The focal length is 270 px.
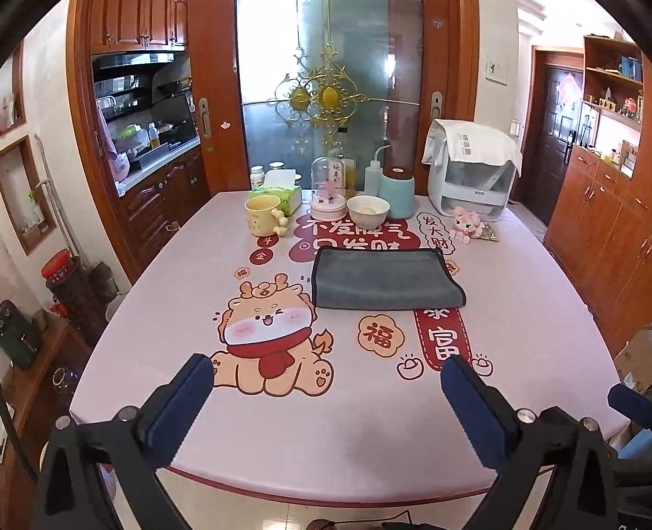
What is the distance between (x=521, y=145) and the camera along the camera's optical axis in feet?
7.951

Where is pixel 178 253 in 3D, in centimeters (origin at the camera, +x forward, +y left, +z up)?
(64.5, 39.2, 3.5)

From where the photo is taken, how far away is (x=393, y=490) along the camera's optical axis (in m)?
0.242

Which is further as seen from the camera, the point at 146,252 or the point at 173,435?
the point at 146,252

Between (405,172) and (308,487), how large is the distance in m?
0.741

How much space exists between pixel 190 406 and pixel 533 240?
0.959m

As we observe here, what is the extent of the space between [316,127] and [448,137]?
1.435ft

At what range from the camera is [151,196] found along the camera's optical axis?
1442 mm

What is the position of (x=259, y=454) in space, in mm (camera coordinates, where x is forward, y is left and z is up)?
(283, 87, -247)

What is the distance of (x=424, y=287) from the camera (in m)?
0.506

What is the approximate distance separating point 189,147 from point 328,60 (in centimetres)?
157.8

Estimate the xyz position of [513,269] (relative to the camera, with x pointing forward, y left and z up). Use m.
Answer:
(0.576, -0.481, -0.004)

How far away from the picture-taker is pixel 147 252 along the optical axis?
1.428m

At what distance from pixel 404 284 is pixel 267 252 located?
320 mm

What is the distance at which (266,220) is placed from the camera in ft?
2.136

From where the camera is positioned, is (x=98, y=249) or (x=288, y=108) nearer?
(x=288, y=108)

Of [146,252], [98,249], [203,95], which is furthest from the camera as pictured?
[146,252]

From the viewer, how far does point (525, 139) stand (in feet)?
7.710

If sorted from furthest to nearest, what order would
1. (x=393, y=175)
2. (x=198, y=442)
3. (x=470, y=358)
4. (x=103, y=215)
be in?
(x=103, y=215) → (x=393, y=175) → (x=470, y=358) → (x=198, y=442)

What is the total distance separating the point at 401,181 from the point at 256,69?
61.1 cm

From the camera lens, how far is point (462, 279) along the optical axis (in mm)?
548

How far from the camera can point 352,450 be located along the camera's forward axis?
29.1 cm
